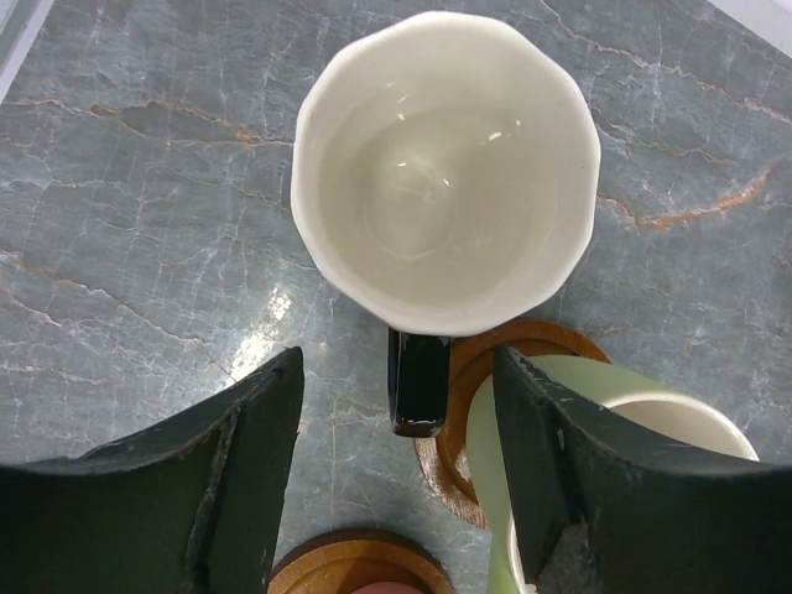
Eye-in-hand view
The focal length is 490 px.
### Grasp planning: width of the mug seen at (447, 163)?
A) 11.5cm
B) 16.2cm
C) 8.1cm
C) 8.1cm

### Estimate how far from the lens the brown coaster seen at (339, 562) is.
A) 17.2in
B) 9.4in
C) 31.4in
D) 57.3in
B) 9.4in

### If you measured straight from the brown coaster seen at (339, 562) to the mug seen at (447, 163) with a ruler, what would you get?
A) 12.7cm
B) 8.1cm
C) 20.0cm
C) 20.0cm

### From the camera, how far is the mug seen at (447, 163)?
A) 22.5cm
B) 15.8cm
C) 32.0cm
A) 22.5cm

